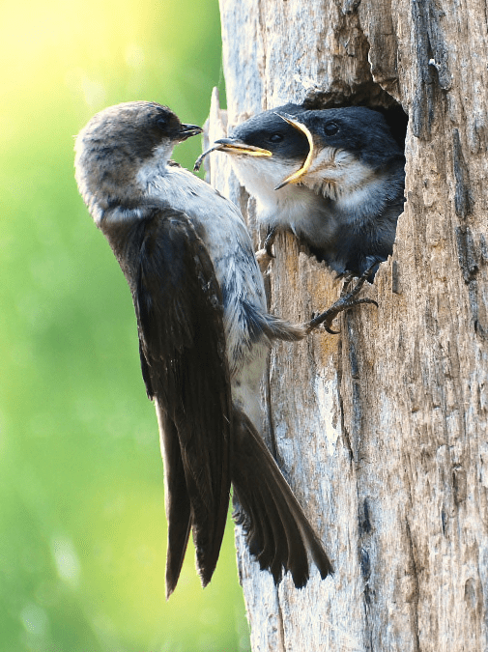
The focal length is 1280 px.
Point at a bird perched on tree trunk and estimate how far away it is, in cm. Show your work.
Pixel: (195, 337)
Edge pixels: (129, 105), (276, 581)
Apparent span = √((276 − 129)² + (581 − 105)²) = 498 px
Physical span ≈ 13.5 cm
Distance from the camera = focal length × physical span / apparent span = 1280 × 13.5 / 498 = 34.7 cm
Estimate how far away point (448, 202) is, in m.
0.309
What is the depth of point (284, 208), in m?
0.363
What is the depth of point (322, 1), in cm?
35.3
